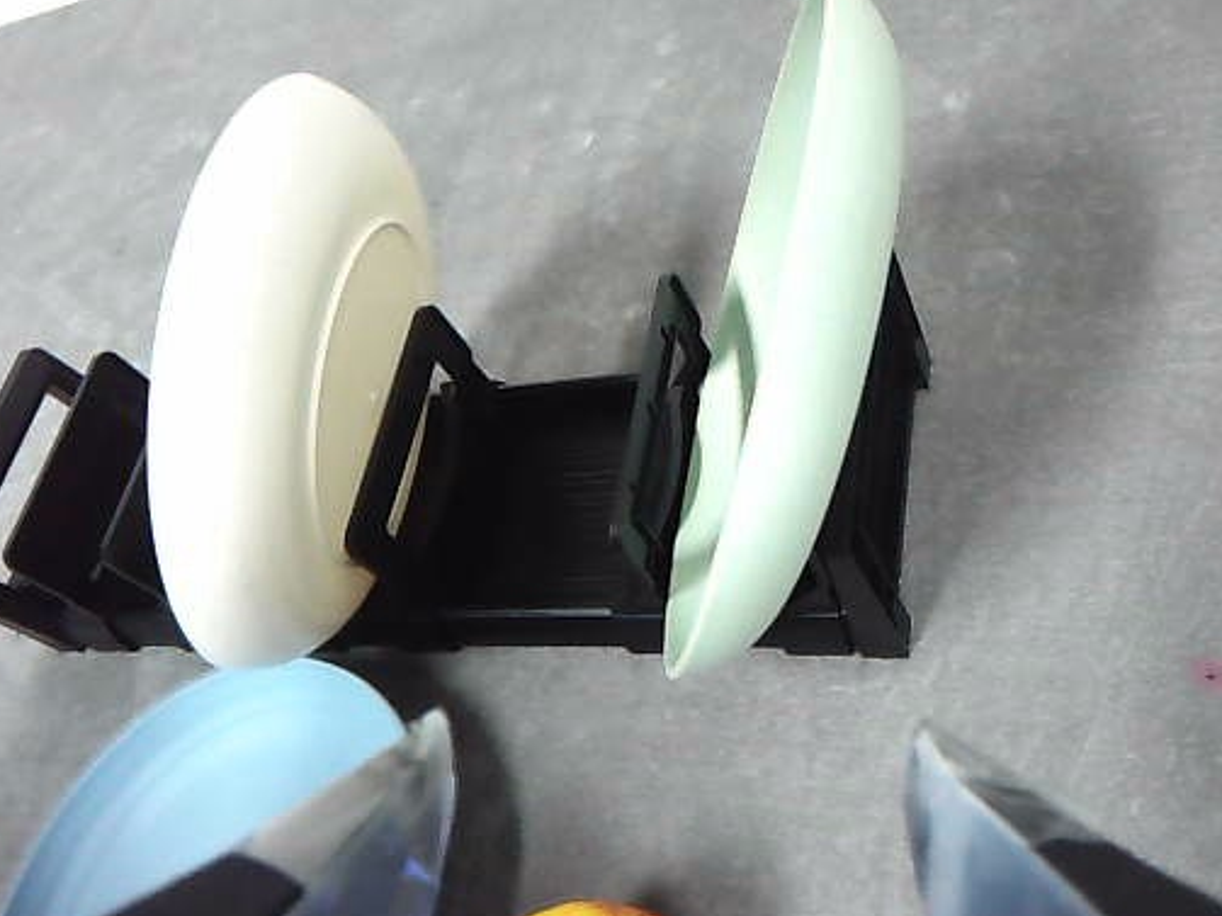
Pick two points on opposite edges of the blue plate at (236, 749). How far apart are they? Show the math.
Physical span ≈ 16.0 cm
Edges: (13, 892), (351, 675)
Apparent span = √((351 − 13)² + (892 − 675)²) = 402 px
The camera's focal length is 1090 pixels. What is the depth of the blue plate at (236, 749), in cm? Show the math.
Distance = focal length × physical span / apparent span = 1090 × 16.0 / 402 = 43.4 cm
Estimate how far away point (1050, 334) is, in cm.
39.2
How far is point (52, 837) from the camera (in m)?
0.429
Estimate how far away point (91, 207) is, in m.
0.700
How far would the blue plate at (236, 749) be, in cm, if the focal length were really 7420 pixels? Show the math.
Distance = focal length × physical span / apparent span = 7420 × 16.0 / 402 = 295.3 cm
